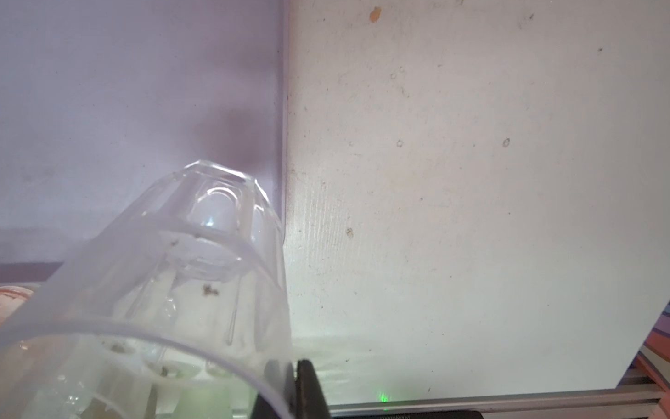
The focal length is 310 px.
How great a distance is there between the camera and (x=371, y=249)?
0.826 ft

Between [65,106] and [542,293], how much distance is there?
393mm

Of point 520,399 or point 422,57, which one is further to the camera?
point 520,399

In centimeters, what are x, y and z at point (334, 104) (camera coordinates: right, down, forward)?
(-0.2, -6.3, 19.9)

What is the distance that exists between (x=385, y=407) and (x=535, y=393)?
0.17 metres

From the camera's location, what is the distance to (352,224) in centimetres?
23.9

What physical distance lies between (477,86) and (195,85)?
18.0cm

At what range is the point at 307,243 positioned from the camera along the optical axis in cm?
23.7

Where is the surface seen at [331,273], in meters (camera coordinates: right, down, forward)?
(-0.005, 0.048, 0.253)

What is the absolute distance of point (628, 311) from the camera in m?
0.34

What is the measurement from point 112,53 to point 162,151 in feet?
0.19

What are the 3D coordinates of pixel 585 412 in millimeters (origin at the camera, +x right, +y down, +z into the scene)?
(273, 211, 401)

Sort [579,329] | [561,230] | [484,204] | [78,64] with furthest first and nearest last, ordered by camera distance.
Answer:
[579,329]
[561,230]
[484,204]
[78,64]

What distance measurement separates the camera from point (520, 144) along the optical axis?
0.24 meters

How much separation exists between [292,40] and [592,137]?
225mm

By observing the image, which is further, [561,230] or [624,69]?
[561,230]

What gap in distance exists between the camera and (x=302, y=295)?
0.26 meters

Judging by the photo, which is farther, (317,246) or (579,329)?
(579,329)

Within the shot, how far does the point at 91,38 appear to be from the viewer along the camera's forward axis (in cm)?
15.0

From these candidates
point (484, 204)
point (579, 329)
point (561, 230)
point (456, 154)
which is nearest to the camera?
point (456, 154)

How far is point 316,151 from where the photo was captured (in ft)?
0.69

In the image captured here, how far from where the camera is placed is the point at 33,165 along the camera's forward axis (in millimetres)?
166

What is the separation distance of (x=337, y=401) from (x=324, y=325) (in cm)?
10.2
